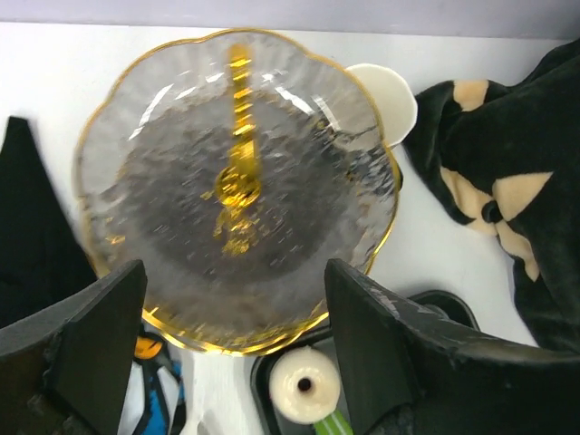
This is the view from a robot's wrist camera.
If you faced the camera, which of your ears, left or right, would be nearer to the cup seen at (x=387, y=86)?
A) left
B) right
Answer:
A
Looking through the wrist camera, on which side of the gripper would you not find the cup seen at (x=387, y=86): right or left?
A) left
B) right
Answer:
A
